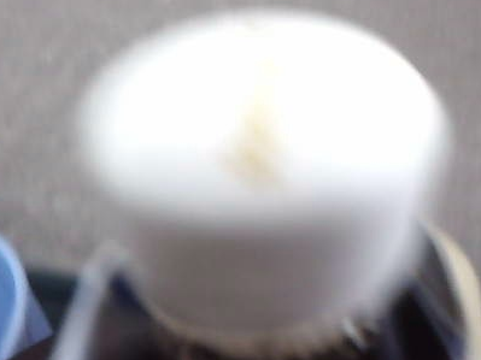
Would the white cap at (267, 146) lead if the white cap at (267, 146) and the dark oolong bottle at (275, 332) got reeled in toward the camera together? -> No
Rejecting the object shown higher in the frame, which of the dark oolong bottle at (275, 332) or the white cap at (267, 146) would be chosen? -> The dark oolong bottle
